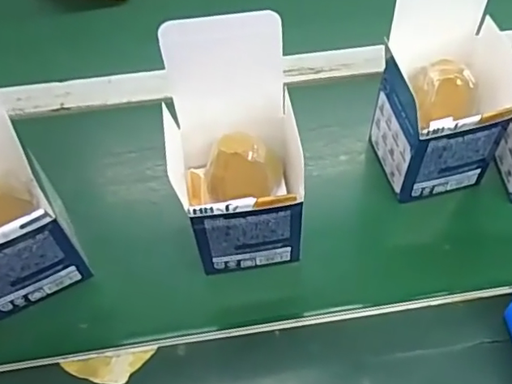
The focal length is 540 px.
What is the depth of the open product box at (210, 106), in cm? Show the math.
Endpoints: (211, 16), (250, 268)
Actual span ≈ 18.8 cm
Span in pixels = √((250 - 211)² + (268 - 16)²) = 255 px
Distance from the camera = focal length × actual span / span in pixels = 540 × 18.8 / 255 = 39.8 cm
